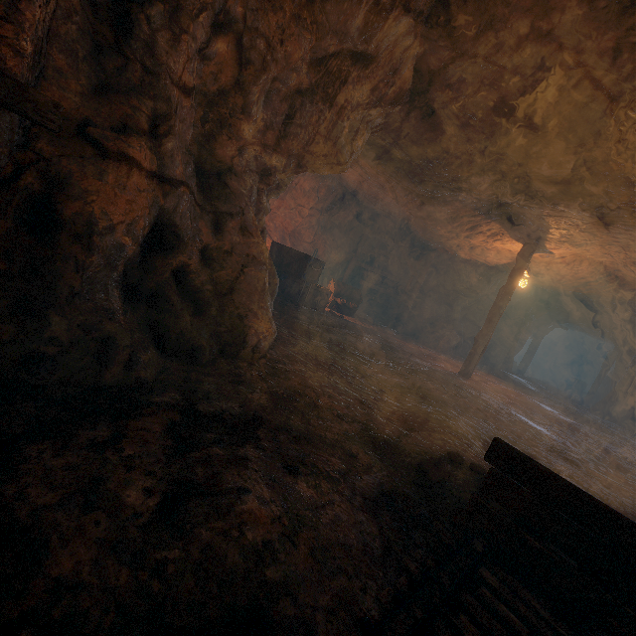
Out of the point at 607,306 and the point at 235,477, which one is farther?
the point at 607,306

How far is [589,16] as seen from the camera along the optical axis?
3.33 metres

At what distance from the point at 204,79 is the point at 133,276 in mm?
2488

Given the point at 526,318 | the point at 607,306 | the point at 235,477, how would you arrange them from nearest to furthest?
1. the point at 235,477
2. the point at 607,306
3. the point at 526,318

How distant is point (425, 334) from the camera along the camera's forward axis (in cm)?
1623

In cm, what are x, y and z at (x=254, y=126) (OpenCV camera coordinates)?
(-94, -286, 476)

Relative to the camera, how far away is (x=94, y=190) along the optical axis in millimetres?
2512

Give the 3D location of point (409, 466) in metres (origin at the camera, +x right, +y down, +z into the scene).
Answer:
(0.89, 1.44, 3.07)

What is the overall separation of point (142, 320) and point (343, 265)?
15.1 metres

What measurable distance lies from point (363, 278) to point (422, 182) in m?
9.89

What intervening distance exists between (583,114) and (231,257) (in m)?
5.20

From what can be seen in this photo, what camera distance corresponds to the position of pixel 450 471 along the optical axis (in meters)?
3.07

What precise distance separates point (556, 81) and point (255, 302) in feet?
15.8

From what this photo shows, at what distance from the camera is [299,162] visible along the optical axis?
236 inches

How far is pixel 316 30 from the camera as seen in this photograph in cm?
365

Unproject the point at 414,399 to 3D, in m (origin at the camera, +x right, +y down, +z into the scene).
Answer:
(1.71, 1.45, 5.61)

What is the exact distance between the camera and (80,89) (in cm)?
254

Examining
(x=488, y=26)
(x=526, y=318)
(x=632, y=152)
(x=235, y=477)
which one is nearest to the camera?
(x=235, y=477)

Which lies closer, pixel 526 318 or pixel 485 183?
pixel 485 183

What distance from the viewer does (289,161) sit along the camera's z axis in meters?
5.93

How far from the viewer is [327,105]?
16.9ft

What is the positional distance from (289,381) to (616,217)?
7.53m

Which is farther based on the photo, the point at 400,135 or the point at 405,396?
the point at 400,135
